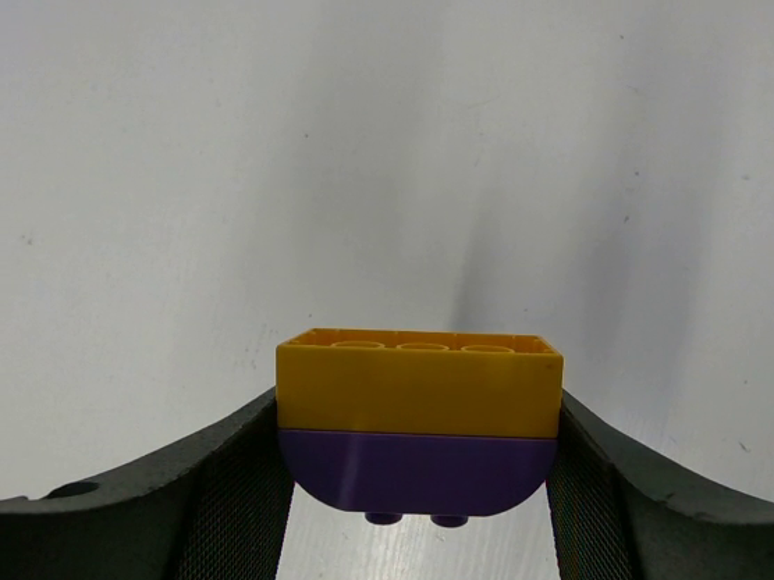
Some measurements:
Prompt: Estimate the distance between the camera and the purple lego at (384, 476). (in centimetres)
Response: 12.3

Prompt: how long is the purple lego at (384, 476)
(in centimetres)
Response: 5.6

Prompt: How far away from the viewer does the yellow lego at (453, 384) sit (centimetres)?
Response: 11.9

